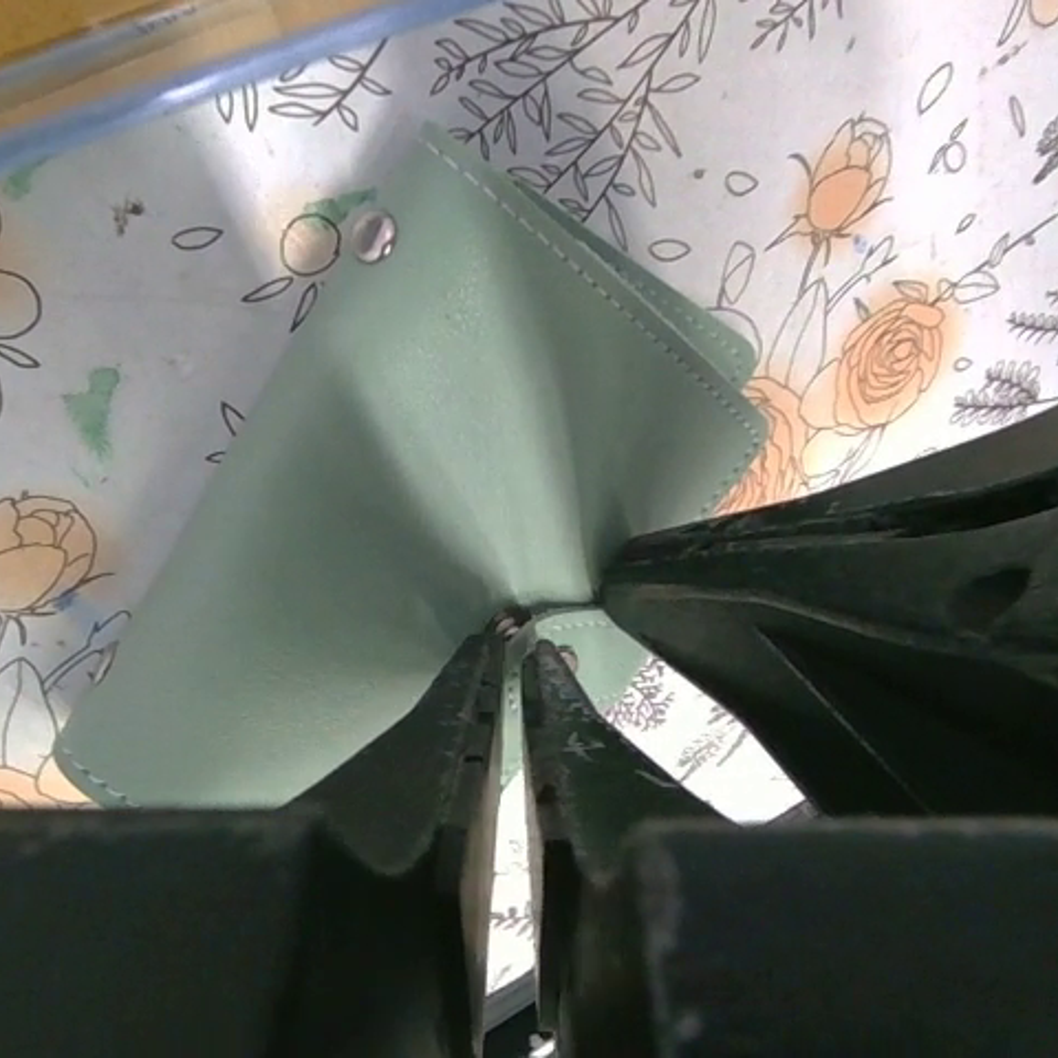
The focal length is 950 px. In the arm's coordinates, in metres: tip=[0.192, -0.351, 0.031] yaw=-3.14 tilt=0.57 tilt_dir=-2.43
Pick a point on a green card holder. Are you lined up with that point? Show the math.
Green card holder: pixel (501, 419)
Spot straight below the gripper: (458, 595)
Gap right in the image ≈ 0.002 m
Gap up in the image ≈ 0.038 m
Image right, in the arm's axes = (cos(yaw), sin(yaw)) = (cos(-3.14), sin(-3.14)) = (-1.000, -0.002)
Image up, in the arm's axes = (-sin(yaw), cos(yaw)) = (0.002, -1.000)
Move = gap right × image right + gap up × image up = 0.002 × (-1.000, -0.002) + 0.038 × (0.002, -1.000) = (-0.002, -0.038) m
Goal = tip + move = (0.192, -0.351) + (-0.002, -0.038) = (0.190, -0.389) m
Length of the move = √((-0.002)² + (-0.038)²) = 0.038 m
Lined up (within 0.02 m)? 0.038 ≥ 0.02, so no
